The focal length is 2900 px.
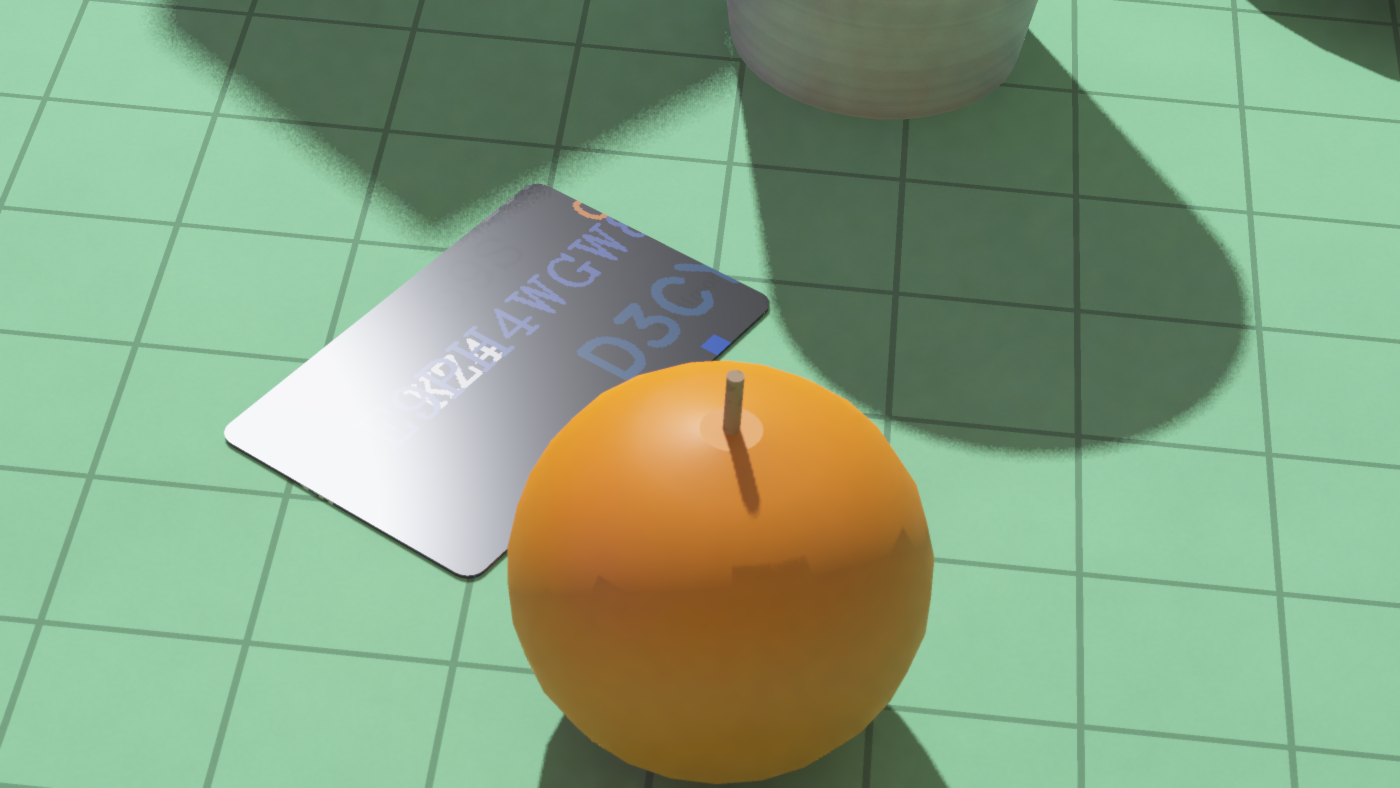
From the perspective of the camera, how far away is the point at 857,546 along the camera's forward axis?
1.320 feet

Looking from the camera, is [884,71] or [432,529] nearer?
[432,529]

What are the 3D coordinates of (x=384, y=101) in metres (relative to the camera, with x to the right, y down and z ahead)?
(-0.060, -0.055, 0.550)

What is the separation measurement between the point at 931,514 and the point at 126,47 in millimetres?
190

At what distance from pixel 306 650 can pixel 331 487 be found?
3.5 centimetres

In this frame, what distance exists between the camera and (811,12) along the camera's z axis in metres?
0.537

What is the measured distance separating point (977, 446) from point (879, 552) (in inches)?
3.49

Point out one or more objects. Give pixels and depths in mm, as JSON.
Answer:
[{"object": "card", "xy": [487, 371], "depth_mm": 496}]

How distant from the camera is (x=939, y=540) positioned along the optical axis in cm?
47.3

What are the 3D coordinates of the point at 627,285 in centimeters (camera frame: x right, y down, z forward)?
(-1.3, -1.9, 51.4)

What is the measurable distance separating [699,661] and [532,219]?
149 millimetres

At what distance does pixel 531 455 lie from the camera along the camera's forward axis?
1.579 ft

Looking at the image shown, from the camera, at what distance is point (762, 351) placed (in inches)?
19.85

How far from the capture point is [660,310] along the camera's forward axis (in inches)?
20.05

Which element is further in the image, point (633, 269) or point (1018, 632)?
point (633, 269)

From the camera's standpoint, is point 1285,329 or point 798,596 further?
point 1285,329

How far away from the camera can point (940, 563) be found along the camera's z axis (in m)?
0.469

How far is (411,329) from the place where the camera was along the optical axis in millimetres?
502
